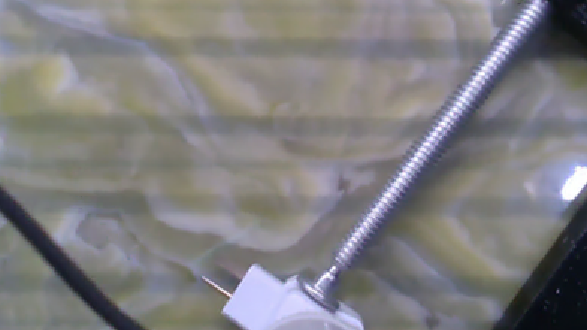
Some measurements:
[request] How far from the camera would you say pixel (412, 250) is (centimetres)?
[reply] 33.9 centimetres.
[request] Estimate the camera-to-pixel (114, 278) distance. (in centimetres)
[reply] 34.9 centimetres.
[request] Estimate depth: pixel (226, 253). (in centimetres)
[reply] 34.5 centimetres.
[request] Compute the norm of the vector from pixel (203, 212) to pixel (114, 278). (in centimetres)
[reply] 5.7 centimetres.
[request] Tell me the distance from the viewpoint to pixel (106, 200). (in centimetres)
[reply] 35.0 centimetres.
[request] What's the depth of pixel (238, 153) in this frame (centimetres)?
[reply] 34.6 centimetres.
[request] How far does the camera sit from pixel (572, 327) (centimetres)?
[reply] 32.1 centimetres.
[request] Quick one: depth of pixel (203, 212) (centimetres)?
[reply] 34.6 centimetres.
